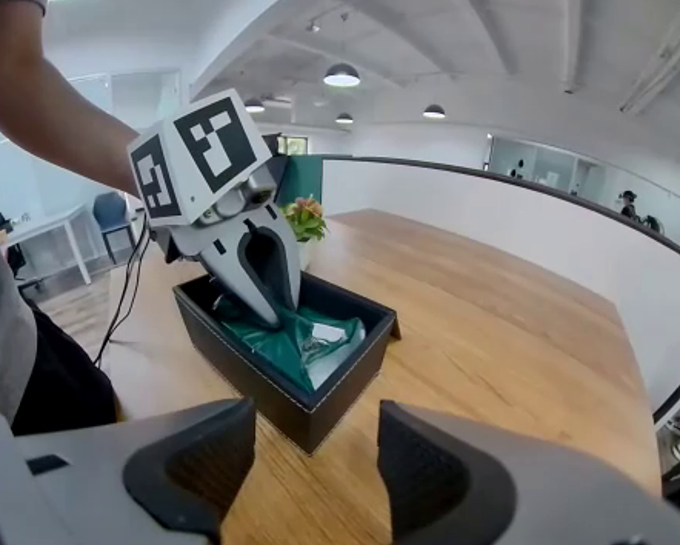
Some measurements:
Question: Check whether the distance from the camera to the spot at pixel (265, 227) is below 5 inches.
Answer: nope

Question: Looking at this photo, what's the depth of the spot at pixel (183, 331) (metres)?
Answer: Close to 0.291 metres.

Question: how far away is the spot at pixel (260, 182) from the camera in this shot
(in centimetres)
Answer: I'd estimate 17.3 centimetres.

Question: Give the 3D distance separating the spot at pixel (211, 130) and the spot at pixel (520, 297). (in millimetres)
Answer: Estimated: 618 millimetres.

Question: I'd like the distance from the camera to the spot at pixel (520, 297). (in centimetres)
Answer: It's roughly 46.3 centimetres from the lens.

